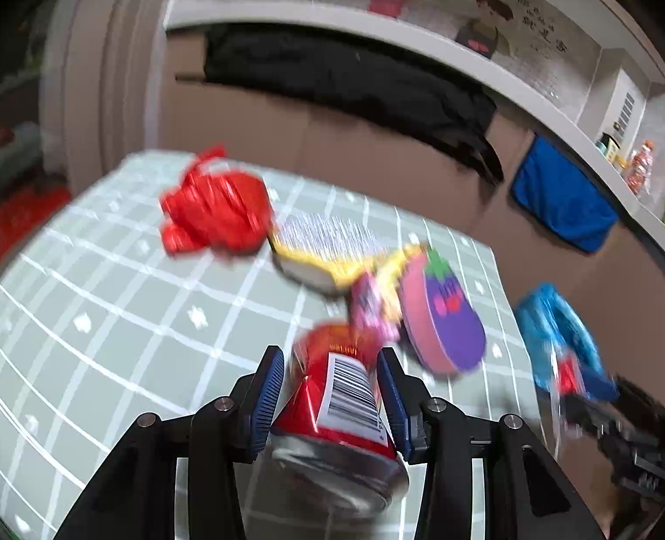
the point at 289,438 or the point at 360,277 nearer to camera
point at 289,438
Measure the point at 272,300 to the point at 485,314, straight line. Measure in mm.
245
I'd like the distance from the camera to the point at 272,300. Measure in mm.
216
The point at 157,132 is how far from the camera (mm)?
622
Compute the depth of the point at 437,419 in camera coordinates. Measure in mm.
67
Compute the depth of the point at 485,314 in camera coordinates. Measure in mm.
282
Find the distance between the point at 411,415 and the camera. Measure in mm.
71
